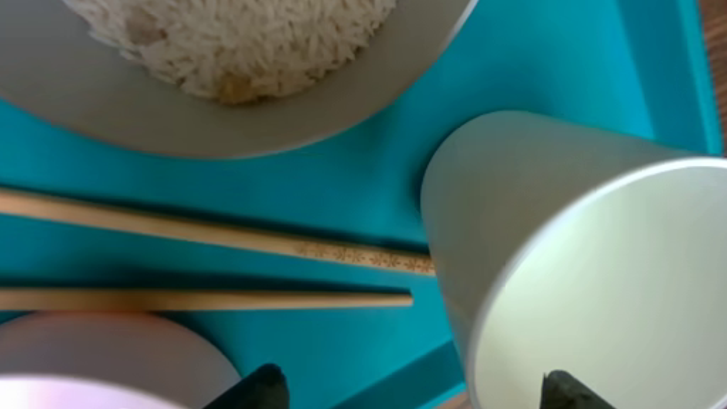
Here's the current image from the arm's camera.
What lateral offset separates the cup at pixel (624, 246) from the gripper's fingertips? 6.0 centimetres to the right
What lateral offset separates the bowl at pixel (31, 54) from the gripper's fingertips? 7.7 centimetres to the left
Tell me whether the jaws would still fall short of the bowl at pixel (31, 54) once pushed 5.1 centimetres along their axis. no
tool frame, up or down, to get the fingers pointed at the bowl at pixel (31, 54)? up
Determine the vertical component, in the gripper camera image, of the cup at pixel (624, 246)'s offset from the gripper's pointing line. 0.9 centimetres up
